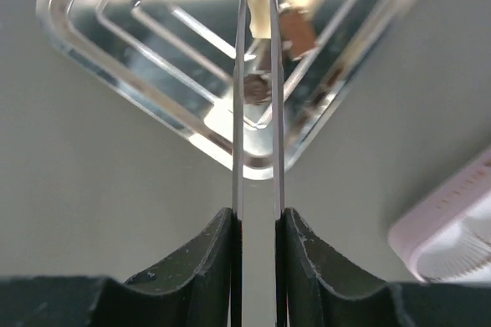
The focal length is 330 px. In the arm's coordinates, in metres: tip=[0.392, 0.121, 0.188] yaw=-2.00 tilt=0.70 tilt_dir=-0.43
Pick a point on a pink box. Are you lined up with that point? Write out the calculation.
Pink box: at (485, 217)
Going straight down, the gripper lands at: (262, 159)
Error right in the image ≈ 0.213 m
Error up in the image ≈ -0.053 m
Image right, in the arm's axes = (cos(yaw), sin(yaw)) = (cos(-2.00), sin(-2.00)) = (-0.416, -0.909)
Image up, in the arm's axes = (-sin(yaw), cos(yaw)) = (0.909, -0.416)
Move = error right × image right + error up × image up = 0.213 × (-0.416, -0.909) + (-0.053) × (0.909, -0.416) = (-0.137, -0.172) m
New position = tip + move = (0.392, 0.121) + (-0.137, -0.172) = (0.255, -0.051) m
Length of the move = √((-0.137)² + (-0.172)²) = 0.220 m
Lined up (within 0.02 m)? 0.220 ≥ 0.02, so no
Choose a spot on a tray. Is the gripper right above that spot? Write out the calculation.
Tray: at (126, 58)
Going straight down, the gripper lands at: (262, 159)
Error right in the image ≈ -0.122 m
Error up in the image ≈ 0.091 m
Image right, in the arm's axes = (cos(yaw), sin(yaw)) = (cos(-2.00), sin(-2.00)) = (-0.416, -0.909)
Image up, in the arm's axes = (-sin(yaw), cos(yaw)) = (0.909, -0.416)
Move = error right × image right + error up × image up = -0.122 × (-0.416, -0.909) + 0.091 × (0.909, -0.416) = (0.133, 0.073) m
New position = tip + move = (0.392, 0.121) + (0.133, 0.073) = (0.525, 0.194) m
Length of the move = √(0.133² + 0.073²) = 0.152 m
Lined up (within 0.02 m)? 0.152 ≥ 0.02, so no
